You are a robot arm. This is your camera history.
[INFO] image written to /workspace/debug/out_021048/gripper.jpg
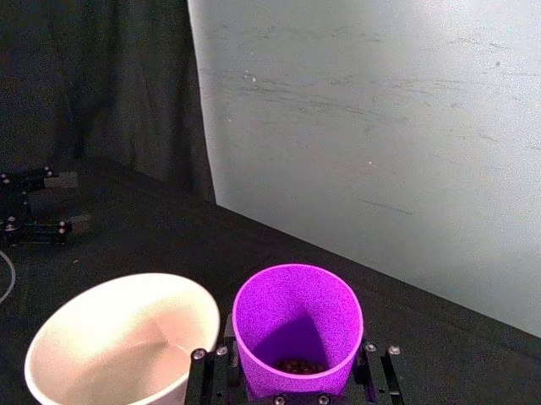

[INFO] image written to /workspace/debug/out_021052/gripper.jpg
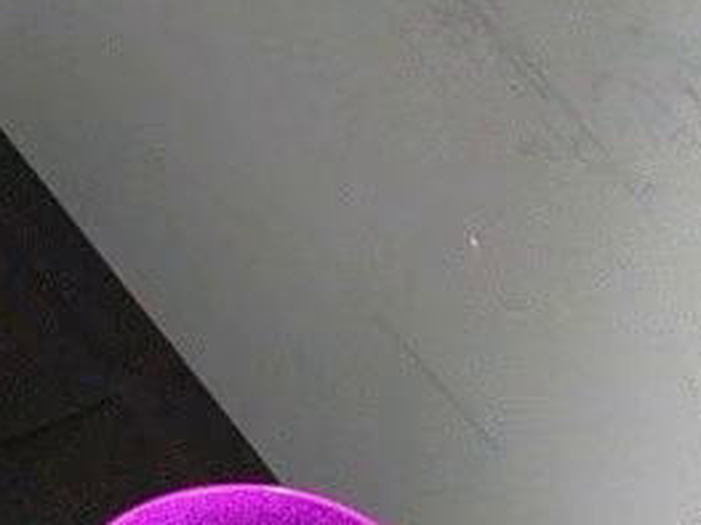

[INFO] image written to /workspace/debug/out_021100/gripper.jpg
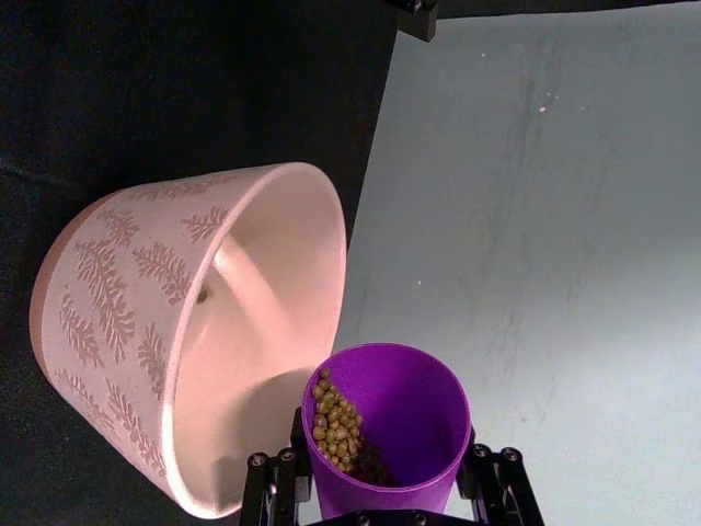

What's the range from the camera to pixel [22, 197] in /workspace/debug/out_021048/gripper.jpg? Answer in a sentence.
From where the picture was taken, pixel [22, 197] in /workspace/debug/out_021048/gripper.jpg is about 0.351 m away.
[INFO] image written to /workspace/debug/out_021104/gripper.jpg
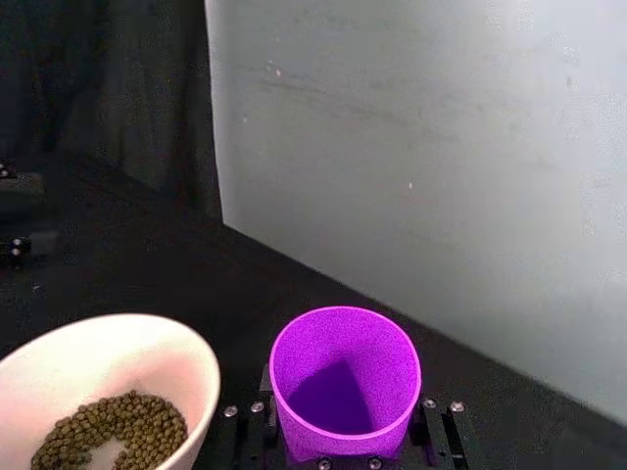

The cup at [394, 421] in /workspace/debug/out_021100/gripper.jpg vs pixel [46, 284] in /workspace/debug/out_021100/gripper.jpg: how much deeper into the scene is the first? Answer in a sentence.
The depth gap between pixel [46, 284] in /workspace/debug/out_021100/gripper.jpg and the farther cup at [394, 421] in /workspace/debug/out_021100/gripper.jpg is 0.022 m.
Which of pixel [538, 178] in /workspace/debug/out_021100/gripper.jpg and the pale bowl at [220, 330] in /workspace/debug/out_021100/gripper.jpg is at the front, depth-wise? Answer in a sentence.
In the depth comparison of pixel [538, 178] in /workspace/debug/out_021100/gripper.jpg and the pale bowl at [220, 330] in /workspace/debug/out_021100/gripper.jpg, the closer one is the pale bowl at [220, 330] in /workspace/debug/out_021100/gripper.jpg.
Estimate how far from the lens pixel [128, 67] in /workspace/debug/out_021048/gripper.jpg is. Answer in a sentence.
The distance between the lens and pixel [128, 67] in /workspace/debug/out_021048/gripper.jpg is 0.810 m.
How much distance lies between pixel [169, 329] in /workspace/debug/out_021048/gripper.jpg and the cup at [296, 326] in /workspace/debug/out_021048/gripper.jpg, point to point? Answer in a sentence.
As the crow flies, pixel [169, 329] in /workspace/debug/out_021048/gripper.jpg to the cup at [296, 326] in /workspace/debug/out_021048/gripper.jpg is 0.191 m.
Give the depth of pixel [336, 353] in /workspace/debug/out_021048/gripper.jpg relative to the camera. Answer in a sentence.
The z-distance from the camera to pixel [336, 353] in /workspace/debug/out_021048/gripper.jpg is 0.162 m.
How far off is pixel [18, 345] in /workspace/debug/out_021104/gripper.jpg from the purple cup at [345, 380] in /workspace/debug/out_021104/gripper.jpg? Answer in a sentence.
A straight line from the purple cup at [345, 380] in /workspace/debug/out_021104/gripper.jpg to pixel [18, 345] in /workspace/debug/out_021104/gripper.jpg would be 0.329 m long.
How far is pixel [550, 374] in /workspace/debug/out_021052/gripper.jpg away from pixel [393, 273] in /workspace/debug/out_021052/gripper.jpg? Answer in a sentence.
Measured in 3D, the distance from pixel [550, 374] in /workspace/debug/out_021052/gripper.jpg to pixel [393, 273] in /workspace/debug/out_021052/gripper.jpg is 0.126 m.
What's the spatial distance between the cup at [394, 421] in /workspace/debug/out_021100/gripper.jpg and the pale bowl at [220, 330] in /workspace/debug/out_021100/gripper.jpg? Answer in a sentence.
The distance from the cup at [394, 421] in /workspace/debug/out_021100/gripper.jpg to the pale bowl at [220, 330] in /workspace/debug/out_021100/gripper.jpg is 0.109 m.
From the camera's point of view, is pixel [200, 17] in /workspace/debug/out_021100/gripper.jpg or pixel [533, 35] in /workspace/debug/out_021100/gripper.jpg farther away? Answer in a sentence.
From the camera's viewpoint, the farther of pixel [533, 35] in /workspace/debug/out_021100/gripper.jpg and pixel [200, 17] in /workspace/debug/out_021100/gripper.jpg is pixel [533, 35] in /workspace/debug/out_021100/gripper.jpg.
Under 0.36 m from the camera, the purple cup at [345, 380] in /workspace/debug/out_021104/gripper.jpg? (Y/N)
Y
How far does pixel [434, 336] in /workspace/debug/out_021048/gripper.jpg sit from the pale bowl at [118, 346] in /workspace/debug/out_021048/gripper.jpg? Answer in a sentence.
From the pale bowl at [118, 346] in /workspace/debug/out_021048/gripper.jpg to pixel [434, 336] in /workspace/debug/out_021048/gripper.jpg it is 0.314 m.
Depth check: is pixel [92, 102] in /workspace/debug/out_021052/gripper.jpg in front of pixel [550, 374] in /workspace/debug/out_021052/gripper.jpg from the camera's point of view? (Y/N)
N
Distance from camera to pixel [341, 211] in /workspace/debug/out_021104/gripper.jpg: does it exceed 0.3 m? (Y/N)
Y
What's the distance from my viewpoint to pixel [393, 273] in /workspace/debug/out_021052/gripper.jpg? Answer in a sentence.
Relative to the camera, pixel [393, 273] in /workspace/debug/out_021052/gripper.jpg sits at a depth of 0.756 m.
